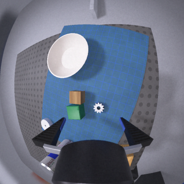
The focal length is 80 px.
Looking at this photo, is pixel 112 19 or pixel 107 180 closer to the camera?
pixel 107 180

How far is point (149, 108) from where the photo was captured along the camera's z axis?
0.574ft

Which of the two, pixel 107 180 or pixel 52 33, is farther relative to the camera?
pixel 52 33

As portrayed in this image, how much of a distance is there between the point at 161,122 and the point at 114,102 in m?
1.03

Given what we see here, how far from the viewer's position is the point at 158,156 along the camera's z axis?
724 mm

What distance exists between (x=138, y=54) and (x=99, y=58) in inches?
4.06

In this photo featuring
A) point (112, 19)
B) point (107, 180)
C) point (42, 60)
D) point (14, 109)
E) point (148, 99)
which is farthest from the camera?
point (14, 109)

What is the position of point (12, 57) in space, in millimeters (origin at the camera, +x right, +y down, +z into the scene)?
(-2359, -1023, 1488)

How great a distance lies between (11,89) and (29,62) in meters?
2.38

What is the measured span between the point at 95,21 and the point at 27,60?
1.07 metres

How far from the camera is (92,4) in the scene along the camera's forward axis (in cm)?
62.9

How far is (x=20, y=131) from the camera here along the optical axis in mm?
1579

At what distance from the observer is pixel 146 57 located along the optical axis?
0.17 meters

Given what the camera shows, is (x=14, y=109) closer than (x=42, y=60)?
No

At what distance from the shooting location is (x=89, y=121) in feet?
0.71

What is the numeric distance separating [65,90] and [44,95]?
9.1 centimetres

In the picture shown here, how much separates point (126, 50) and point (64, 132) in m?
0.30

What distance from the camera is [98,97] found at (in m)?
0.20

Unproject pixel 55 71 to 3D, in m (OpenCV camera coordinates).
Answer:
(-0.098, -0.056, 0.205)

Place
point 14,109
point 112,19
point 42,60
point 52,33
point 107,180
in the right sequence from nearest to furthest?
point 107,180, point 42,60, point 112,19, point 52,33, point 14,109

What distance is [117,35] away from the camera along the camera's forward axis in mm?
179

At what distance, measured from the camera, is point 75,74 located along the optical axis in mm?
217

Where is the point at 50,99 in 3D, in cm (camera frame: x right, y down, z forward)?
(-13.8, 2.4, 24.7)
